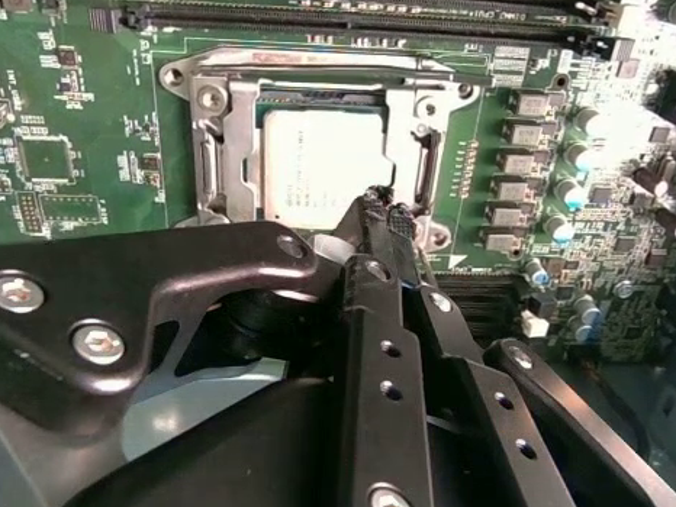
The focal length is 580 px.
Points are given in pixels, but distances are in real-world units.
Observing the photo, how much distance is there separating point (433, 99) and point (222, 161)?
0.071 meters

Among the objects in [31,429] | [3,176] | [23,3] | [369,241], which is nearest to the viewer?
[31,429]

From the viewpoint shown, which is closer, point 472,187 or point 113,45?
point 113,45

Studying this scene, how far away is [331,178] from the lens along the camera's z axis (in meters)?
0.195

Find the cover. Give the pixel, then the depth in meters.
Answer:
[227, 138], 0.186 meters

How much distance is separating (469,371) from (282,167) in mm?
113

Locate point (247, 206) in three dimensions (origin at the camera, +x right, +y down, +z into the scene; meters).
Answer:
(-0.031, -0.016, 0.199)

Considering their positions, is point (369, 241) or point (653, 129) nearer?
point (369, 241)

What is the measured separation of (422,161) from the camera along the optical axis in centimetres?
19.8

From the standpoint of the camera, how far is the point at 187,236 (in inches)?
4.08

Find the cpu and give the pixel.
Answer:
(311, 168)

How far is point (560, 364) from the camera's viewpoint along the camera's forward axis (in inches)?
10.09

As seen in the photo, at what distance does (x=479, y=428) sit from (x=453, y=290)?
14.9 cm

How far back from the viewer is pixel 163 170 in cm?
19.8

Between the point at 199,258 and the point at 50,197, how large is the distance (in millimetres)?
128

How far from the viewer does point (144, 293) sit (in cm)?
8.6

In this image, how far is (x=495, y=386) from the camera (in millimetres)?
96

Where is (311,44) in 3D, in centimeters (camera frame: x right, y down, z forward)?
(-0.8, -6.5, 17.8)

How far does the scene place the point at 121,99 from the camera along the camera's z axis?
0.604 ft
